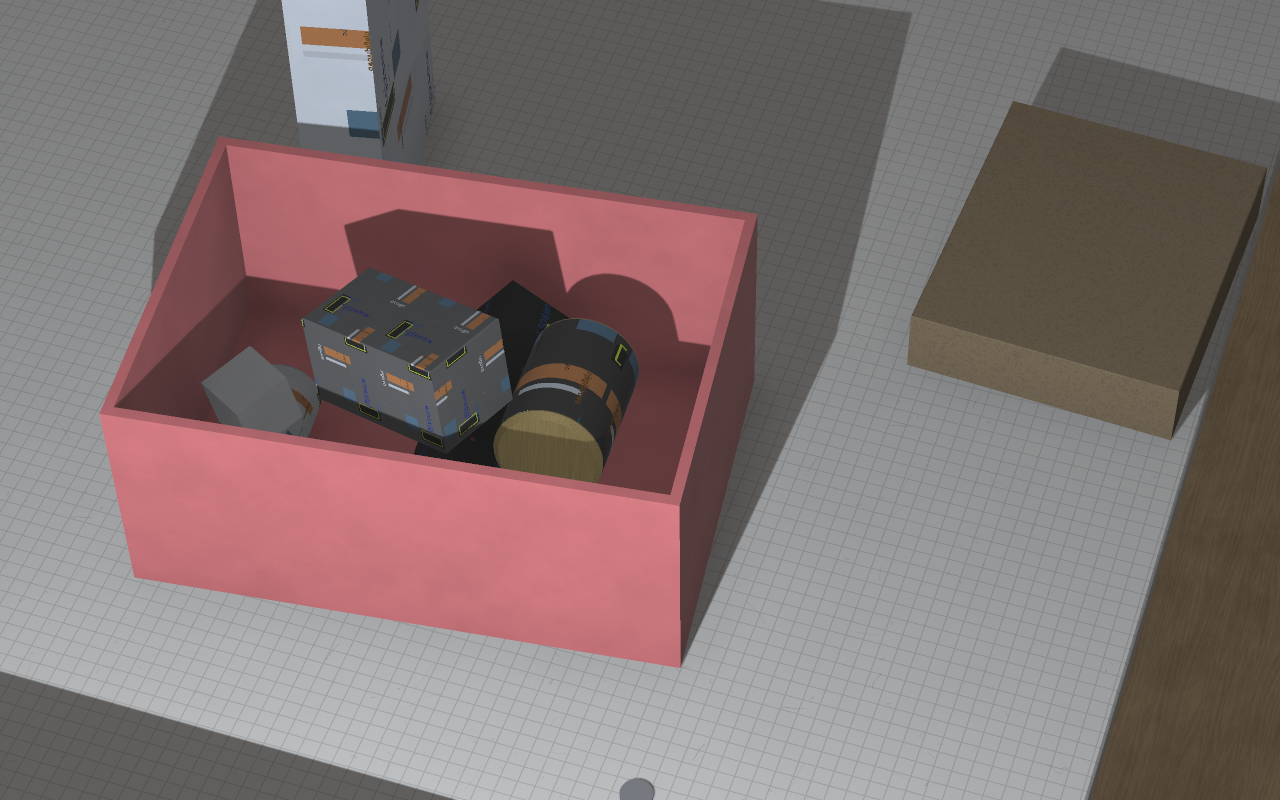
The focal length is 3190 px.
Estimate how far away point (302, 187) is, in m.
2.22
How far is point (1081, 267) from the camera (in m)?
2.28
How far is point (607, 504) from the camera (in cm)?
200.3
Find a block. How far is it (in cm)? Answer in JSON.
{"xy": [252, 394], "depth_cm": 214.8}
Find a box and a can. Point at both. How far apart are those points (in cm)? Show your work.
Box: pixel (1087, 269), depth ≈ 228.0 cm
Can: pixel (568, 402), depth ≈ 207.3 cm
Gap in the image plane ≈ 37.8 cm
Depth gap = 228.0 − 207.3 = 20.7 cm
Total distance = √(gap in the image plane² + depth gap²) = √(37.8² + 20.7²) = 43.1 cm
